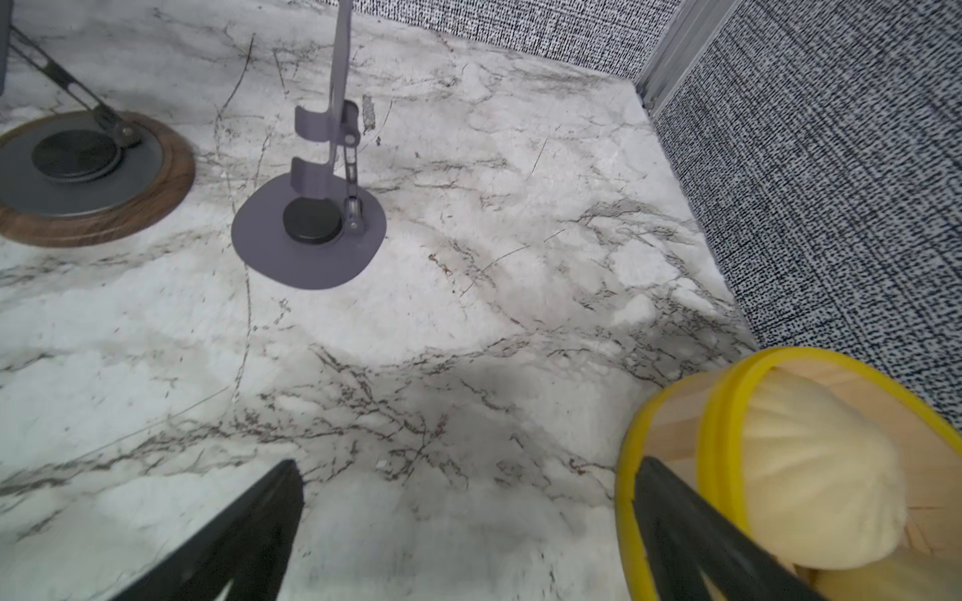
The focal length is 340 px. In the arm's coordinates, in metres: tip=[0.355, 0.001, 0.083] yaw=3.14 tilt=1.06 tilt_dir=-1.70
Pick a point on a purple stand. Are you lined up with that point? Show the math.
Purple stand: at (312, 229)
Going straight down, the gripper lands at: (428, 497)
Error right in the image ~ -0.077 m
Error up in the image ~ 0.127 m
Image right, in the arm's axes = (cos(yaw), sin(yaw)) = (cos(3.14), sin(3.14)) = (-1.000, 0.002)
Image up, in the arm's axes = (-sin(yaw), cos(yaw)) = (-0.002, -1.000)
Move = error right * image right + error up * image up = -0.077 * (-1.000, 0.002) + 0.127 * (-0.002, -1.000) = (0.077, -0.127) m
Target = tip + move = (0.355, 0.001) + (0.077, -0.127) = (0.432, -0.126) m
Distance to move = sqrt(0.077**2 + (-0.127)**2) = 0.149 m
Lined up (within 0.02 m)? 0.149 >= 0.02, so no
